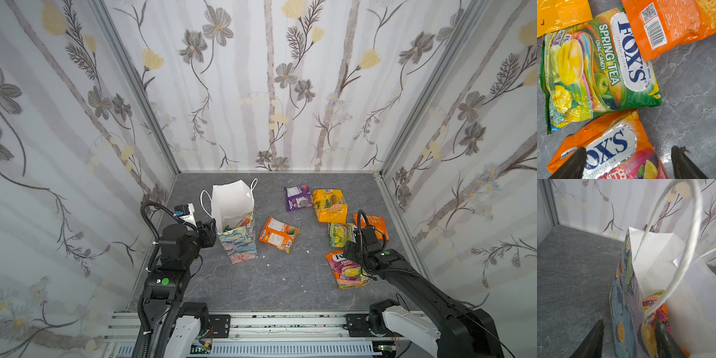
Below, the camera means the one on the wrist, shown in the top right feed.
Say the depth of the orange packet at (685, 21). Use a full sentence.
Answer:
The camera is separated from the orange packet at (685, 21) by 12.2 cm.
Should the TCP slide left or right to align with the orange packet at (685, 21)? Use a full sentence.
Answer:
Relative to my fingers, the orange packet at (685, 21) is on my right.
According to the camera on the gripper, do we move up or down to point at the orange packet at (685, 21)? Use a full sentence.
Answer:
To point right at the orange packet at (685, 21), the image-frame shift for the gripper is up.
